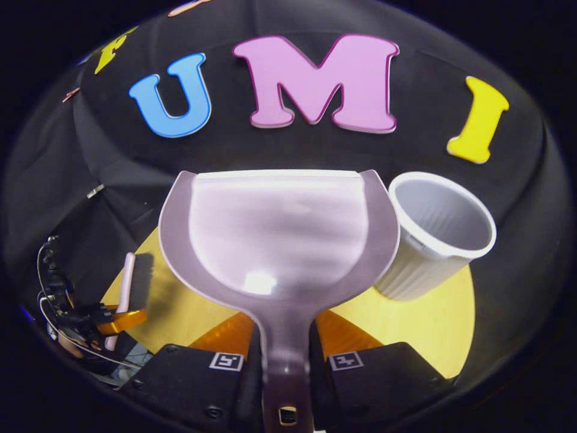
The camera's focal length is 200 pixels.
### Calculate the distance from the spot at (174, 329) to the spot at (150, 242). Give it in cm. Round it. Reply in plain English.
The estimated distance from the spot at (150, 242) to the spot at (174, 329) is 37cm.

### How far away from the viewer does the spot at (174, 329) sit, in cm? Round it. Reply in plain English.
In this image, the depth of the spot at (174, 329) is roughly 32cm.

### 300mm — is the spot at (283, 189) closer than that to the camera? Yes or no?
yes

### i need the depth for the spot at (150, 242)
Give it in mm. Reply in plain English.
In this image, the depth of the spot at (150, 242) is roughly 551mm.

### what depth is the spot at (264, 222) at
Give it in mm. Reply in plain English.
The estimated depth of the spot at (264, 222) from the camera is 173mm.

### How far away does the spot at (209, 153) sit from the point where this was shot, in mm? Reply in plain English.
Relative to the camera, the spot at (209, 153) sits at a depth of 505mm.

